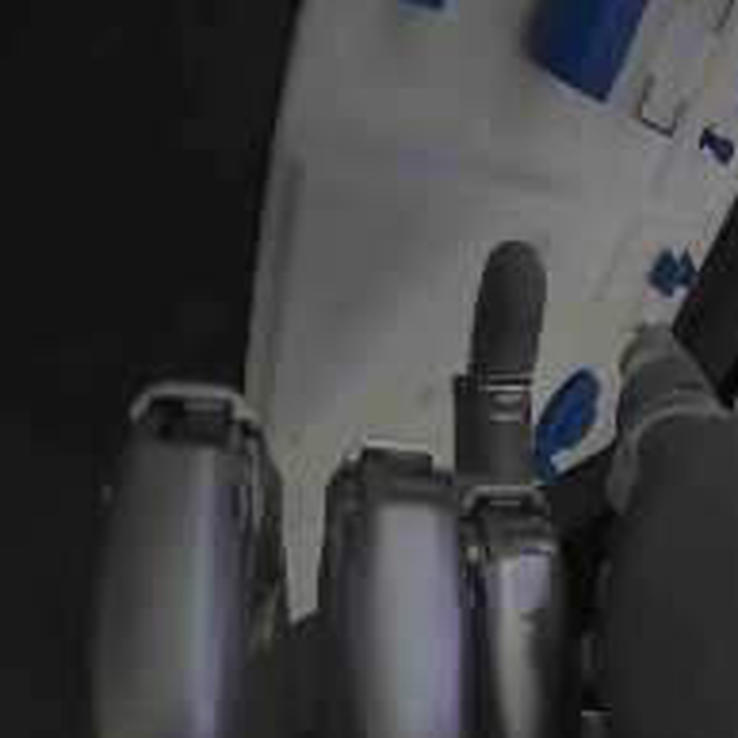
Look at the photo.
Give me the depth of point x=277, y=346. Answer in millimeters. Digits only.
185

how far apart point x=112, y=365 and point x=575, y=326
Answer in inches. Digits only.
10.0

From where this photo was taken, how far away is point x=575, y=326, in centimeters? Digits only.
30.3

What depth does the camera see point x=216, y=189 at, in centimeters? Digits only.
15.3

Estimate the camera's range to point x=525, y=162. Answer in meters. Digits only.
0.207

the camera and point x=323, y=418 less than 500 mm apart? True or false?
True

